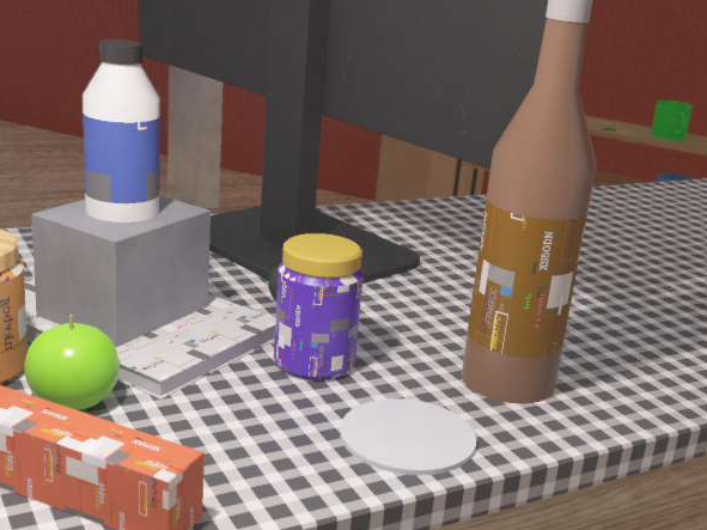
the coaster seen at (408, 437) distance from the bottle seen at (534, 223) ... 176 mm.
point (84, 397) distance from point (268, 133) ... 397 mm.
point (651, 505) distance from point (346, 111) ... 1580 mm.
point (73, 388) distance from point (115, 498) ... 124 mm.
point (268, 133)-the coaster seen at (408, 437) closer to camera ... The coaster seen at (408, 437).
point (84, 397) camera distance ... 656 mm.
